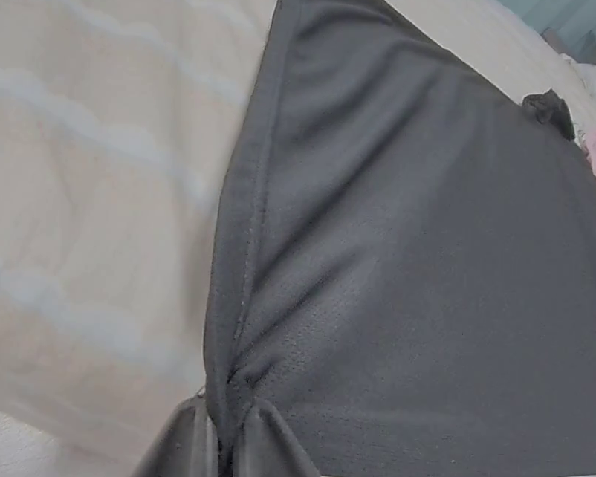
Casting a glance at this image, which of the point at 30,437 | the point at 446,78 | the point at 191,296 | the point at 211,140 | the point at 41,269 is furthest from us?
the point at 30,437

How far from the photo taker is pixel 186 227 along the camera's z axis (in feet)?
0.514

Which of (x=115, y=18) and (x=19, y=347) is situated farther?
(x=115, y=18)

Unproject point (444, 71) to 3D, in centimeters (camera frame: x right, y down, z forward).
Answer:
(14.2, -15.3, 34.2)

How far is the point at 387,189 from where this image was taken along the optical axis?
0.227 m

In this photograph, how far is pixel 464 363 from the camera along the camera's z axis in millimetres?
205

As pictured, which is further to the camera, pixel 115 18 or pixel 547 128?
pixel 547 128

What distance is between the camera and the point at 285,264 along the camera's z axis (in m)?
0.168

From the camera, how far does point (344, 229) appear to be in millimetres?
195

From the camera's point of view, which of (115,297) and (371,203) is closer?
(115,297)

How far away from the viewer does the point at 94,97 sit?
0.515 feet

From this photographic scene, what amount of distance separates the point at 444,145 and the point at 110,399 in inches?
10.53

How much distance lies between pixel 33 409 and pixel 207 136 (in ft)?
0.575

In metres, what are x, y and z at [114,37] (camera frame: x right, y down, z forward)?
(-0.100, -0.112, 0.181)

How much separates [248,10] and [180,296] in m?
0.229

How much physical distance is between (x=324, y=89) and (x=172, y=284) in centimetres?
16.0

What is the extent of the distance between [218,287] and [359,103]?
0.169m

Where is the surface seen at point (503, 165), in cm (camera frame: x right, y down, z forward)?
(18.1, -6.0, 32.2)

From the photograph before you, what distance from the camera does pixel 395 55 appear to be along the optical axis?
0.308 metres

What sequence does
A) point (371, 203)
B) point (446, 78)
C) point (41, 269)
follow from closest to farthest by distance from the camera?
1. point (41, 269)
2. point (371, 203)
3. point (446, 78)

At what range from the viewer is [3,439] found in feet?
1.213

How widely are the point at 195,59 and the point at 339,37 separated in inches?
4.98

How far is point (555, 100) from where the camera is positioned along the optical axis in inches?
17.72
